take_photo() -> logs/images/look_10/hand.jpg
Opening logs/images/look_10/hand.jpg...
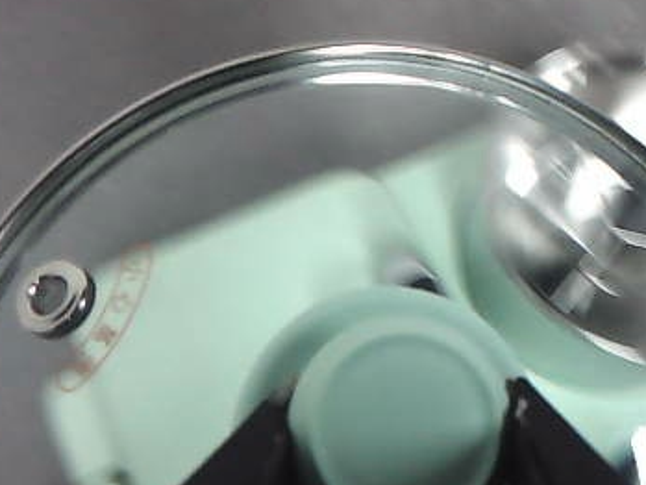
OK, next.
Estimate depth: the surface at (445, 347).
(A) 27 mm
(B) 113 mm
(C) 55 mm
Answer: B
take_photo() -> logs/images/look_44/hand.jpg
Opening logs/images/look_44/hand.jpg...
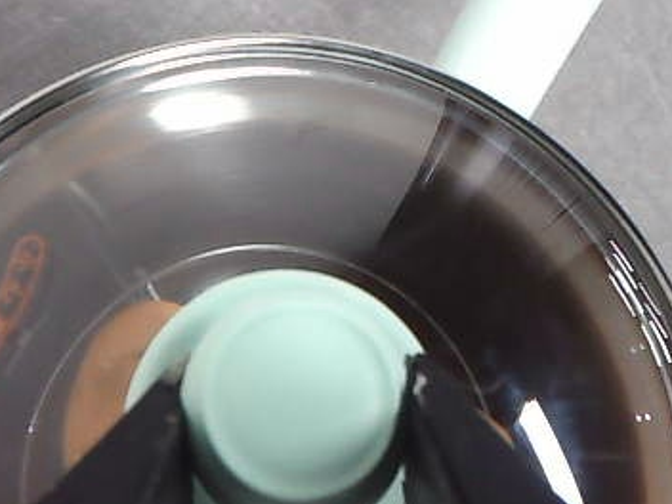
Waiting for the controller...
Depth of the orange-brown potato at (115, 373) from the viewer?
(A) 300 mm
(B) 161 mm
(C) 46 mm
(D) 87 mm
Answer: B
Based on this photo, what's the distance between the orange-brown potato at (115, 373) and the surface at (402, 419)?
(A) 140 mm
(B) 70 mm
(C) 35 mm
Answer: B
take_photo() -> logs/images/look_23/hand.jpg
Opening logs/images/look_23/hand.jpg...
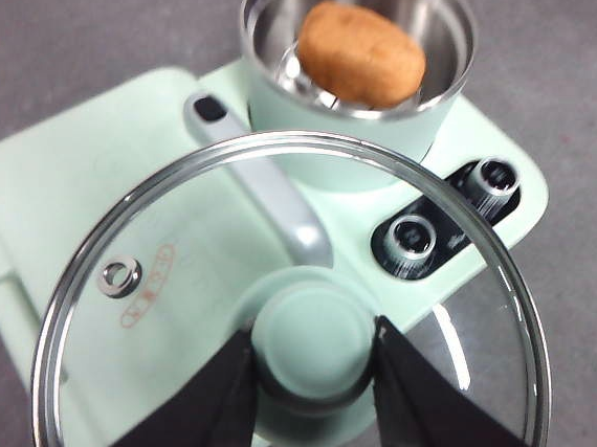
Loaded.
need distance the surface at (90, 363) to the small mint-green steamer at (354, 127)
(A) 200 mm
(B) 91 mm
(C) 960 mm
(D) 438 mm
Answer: A
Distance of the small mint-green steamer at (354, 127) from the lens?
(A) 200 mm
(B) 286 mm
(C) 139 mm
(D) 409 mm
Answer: B
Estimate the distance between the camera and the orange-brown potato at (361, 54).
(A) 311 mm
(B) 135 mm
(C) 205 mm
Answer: A
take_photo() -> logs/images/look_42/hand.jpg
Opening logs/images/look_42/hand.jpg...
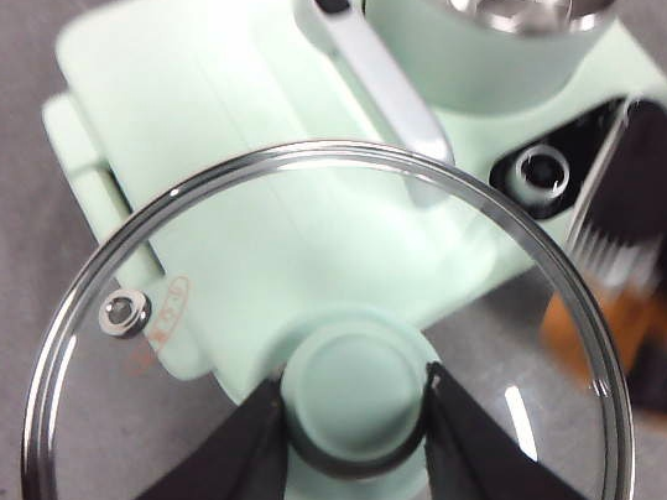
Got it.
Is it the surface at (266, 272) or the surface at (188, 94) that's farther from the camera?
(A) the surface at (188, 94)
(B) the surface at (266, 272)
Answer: A
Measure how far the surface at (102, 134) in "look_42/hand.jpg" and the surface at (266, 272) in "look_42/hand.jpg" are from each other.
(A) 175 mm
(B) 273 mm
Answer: A
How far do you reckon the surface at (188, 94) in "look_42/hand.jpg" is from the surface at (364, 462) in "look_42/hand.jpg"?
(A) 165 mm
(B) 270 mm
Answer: B
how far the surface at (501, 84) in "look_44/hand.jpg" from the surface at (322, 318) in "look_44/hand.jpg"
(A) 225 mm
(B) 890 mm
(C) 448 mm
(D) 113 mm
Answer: D
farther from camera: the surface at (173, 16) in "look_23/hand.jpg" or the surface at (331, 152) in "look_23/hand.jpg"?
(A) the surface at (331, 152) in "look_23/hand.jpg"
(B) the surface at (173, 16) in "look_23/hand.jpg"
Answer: B
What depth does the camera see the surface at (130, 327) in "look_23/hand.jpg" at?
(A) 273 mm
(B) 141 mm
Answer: A
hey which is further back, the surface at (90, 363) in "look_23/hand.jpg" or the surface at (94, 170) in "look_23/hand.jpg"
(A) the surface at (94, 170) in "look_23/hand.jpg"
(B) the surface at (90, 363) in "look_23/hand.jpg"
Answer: A
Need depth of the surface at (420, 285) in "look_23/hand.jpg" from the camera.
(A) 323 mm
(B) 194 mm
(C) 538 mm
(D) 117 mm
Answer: A
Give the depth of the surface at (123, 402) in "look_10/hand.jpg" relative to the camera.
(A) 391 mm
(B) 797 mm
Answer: A
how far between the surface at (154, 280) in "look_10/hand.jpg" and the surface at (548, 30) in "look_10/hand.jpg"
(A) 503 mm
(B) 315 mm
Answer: B
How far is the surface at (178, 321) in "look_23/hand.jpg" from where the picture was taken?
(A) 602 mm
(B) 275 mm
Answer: B
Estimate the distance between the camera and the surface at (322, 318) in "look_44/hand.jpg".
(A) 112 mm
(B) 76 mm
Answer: A
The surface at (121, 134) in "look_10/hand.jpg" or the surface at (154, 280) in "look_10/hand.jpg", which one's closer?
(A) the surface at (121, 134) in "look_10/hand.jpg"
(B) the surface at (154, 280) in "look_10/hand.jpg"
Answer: A
